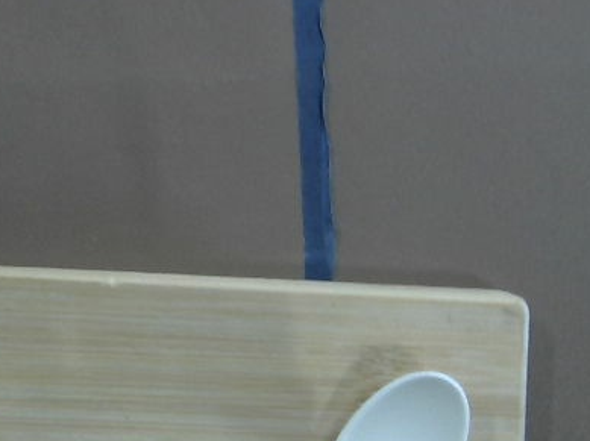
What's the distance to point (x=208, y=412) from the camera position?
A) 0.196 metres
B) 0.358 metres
A
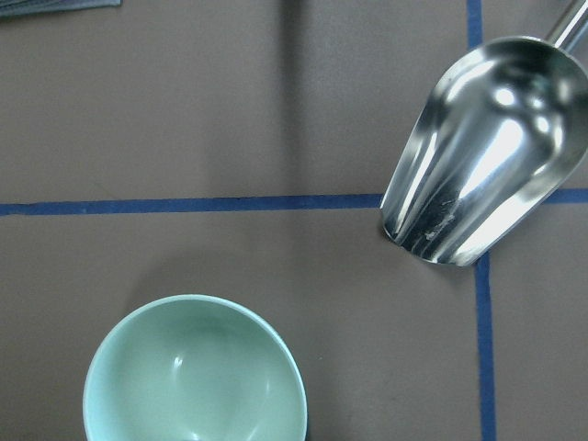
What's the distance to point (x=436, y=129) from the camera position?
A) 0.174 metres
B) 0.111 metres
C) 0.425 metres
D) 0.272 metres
D
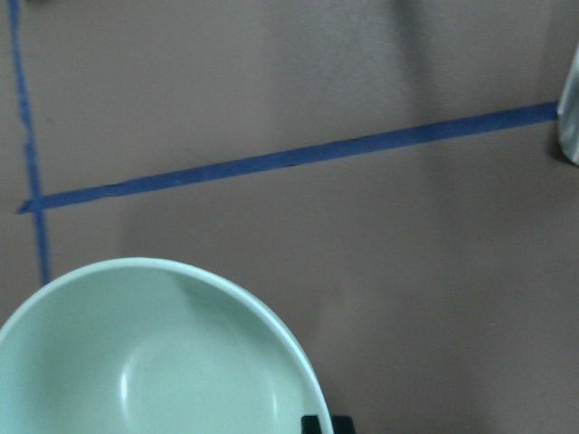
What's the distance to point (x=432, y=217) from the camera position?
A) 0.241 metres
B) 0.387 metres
A
